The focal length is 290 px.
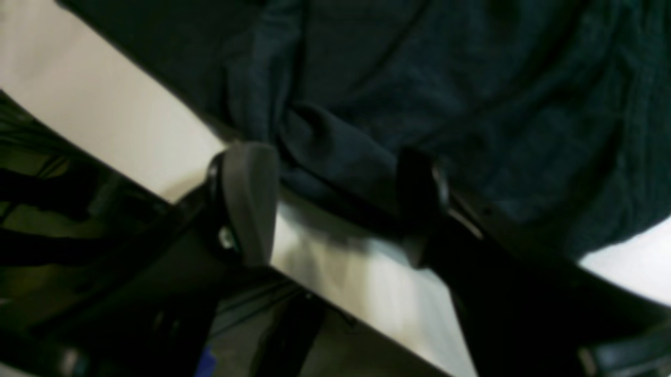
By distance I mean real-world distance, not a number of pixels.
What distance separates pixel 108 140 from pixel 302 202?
137mm

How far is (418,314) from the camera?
0.441 feet

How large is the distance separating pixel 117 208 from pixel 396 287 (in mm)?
1212

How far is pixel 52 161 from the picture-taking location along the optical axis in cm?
107.5

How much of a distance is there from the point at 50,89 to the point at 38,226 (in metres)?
1.315

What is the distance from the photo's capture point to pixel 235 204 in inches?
3.19

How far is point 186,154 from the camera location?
0.556 ft

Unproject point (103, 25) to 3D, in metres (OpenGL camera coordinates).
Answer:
(-0.157, 0.110, -0.192)

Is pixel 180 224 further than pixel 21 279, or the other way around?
pixel 21 279

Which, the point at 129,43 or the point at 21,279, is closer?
the point at 129,43

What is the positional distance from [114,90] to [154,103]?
34 mm

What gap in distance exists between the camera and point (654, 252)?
0.125m

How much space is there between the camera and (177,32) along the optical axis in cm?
18.0

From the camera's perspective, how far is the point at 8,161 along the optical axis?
1106mm

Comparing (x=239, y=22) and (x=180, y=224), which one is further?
(x=239, y=22)

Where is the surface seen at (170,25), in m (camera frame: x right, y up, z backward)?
(-0.106, 0.104, -0.182)

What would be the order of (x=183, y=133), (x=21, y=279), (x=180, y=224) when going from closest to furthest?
1. (x=180, y=224)
2. (x=183, y=133)
3. (x=21, y=279)

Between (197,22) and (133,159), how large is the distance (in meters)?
0.095

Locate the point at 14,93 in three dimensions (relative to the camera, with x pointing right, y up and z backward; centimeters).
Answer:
(-23.3, 6.9, -20.3)

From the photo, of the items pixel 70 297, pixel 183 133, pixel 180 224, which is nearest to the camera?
pixel 70 297

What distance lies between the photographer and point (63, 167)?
1.066 meters

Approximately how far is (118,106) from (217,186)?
0.160 meters

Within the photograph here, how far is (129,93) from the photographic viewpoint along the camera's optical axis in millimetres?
185
